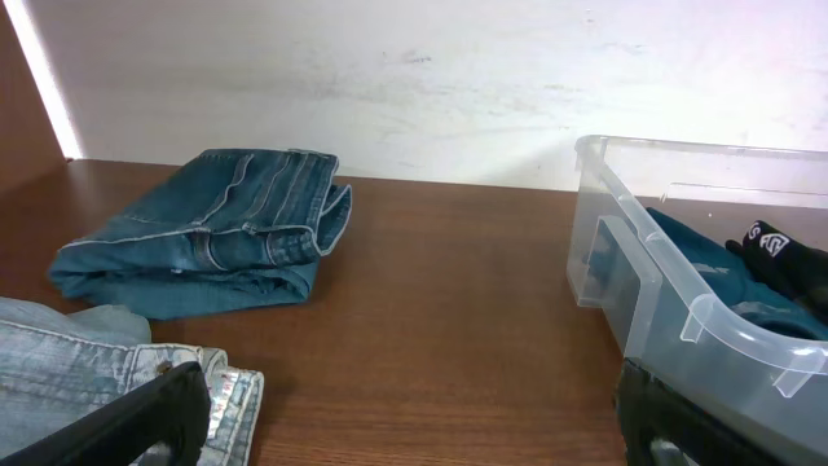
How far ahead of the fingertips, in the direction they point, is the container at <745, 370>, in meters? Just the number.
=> 0.06
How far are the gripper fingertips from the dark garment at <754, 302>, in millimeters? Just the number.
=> 322
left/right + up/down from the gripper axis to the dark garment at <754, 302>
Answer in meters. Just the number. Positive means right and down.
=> (0.25, 0.10)
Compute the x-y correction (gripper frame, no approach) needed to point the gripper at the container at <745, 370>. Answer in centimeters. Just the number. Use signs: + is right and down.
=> (14, 6)
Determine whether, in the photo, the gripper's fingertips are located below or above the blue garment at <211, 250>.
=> below
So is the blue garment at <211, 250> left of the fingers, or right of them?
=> left
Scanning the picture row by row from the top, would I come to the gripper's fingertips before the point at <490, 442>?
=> yes
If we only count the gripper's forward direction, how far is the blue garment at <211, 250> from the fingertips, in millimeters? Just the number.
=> 234
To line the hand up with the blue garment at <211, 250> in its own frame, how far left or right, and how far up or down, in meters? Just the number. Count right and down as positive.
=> (-0.17, 0.09)
